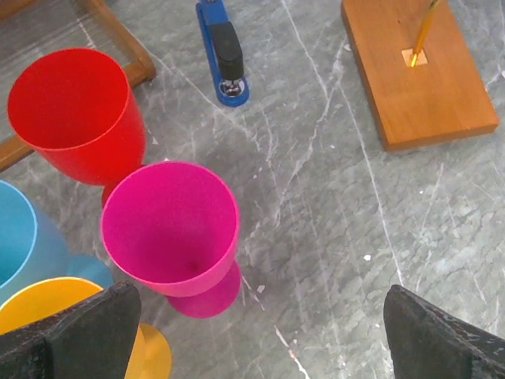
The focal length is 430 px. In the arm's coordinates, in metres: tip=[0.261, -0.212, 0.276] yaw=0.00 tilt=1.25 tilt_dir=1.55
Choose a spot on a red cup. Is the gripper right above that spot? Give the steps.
Red cup: pixel (72, 106)
Where the gripper would land: (255, 361)
Gap right in the image: about -0.149 m
Gap up in the image: about 0.180 m
Image right, in the arm's axes = (cos(yaw), sin(yaw)) = (cos(0.00), sin(0.00)) = (1.000, 0.000)
Image up, in the arm's axes = (-sin(yaw), cos(yaw)) = (0.000, 1.000)
Move = gap right * image right + gap up * image up = -0.149 * (1.000, 0.000) + 0.180 * (0.000, 1.000) = (-0.149, 0.180) m
Target = tip + move = (0.261, -0.212) + (-0.149, 0.180) = (0.112, -0.032) m
Length of the move = sqrt((-0.149)^2 + 0.180^2) = 0.234 m
Lined up (within 0.02 m)? 0.234 >= 0.02, so no
